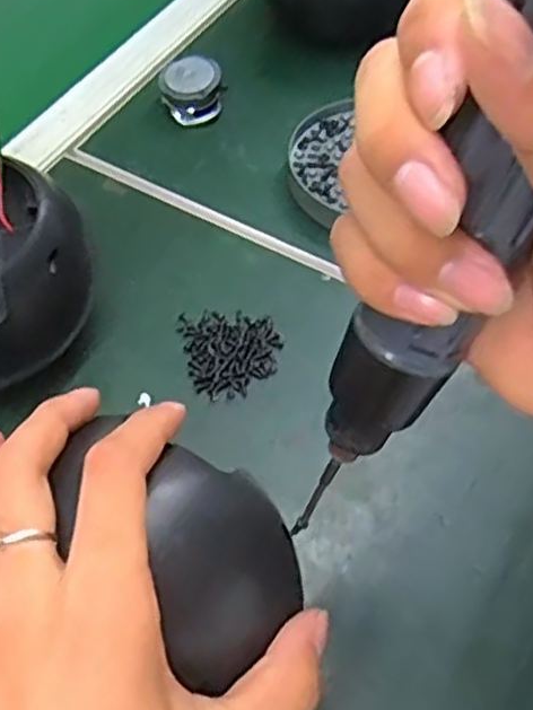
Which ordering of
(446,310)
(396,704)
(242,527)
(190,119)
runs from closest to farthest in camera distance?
(446,310), (242,527), (396,704), (190,119)

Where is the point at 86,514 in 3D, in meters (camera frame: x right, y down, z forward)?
(-0.052, 0.045, 0.226)

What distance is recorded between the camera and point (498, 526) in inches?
15.43

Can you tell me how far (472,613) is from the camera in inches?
14.59

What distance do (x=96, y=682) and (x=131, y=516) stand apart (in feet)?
0.145

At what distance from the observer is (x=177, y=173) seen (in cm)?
51.9

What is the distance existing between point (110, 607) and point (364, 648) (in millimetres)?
182

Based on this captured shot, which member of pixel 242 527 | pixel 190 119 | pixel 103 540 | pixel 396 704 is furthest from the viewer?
pixel 190 119

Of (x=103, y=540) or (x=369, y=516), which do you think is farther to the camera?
(x=369, y=516)

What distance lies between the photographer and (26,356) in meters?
0.403

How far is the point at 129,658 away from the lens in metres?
0.211

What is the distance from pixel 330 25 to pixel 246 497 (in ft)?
1.456

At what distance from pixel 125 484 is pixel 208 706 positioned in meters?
0.066

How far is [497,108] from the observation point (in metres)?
0.148

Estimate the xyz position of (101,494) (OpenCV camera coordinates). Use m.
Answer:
(-0.048, 0.040, 0.230)

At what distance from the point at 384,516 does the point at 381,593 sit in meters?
0.037

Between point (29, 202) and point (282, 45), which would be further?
point (282, 45)

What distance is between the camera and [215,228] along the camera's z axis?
49.3 cm

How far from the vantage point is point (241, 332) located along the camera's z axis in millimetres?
447

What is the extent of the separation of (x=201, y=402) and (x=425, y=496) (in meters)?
0.125

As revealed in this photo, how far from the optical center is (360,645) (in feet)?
1.188

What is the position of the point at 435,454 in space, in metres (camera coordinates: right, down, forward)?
(0.087, 0.050, 0.408)

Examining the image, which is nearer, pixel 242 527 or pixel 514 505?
pixel 242 527
